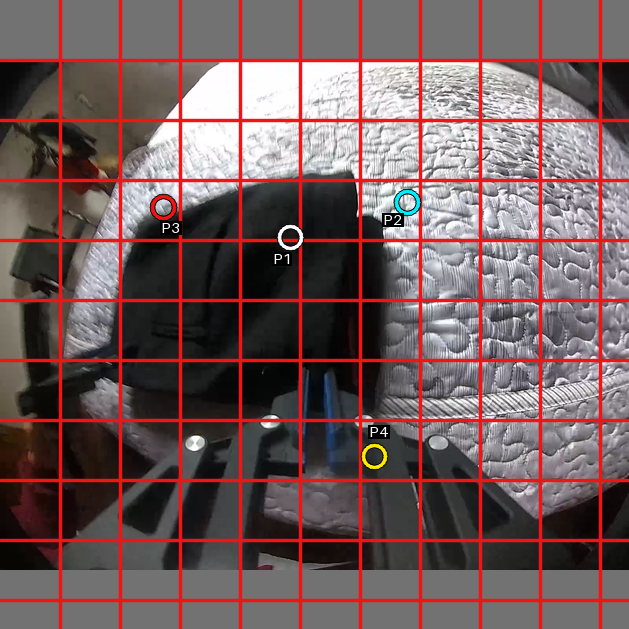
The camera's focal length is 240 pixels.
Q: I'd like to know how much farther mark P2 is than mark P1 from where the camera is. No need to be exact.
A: 34 mm
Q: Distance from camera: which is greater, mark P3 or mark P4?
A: mark P3
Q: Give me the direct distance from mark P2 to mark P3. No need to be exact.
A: 372 mm
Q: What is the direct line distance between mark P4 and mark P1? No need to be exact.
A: 131 mm
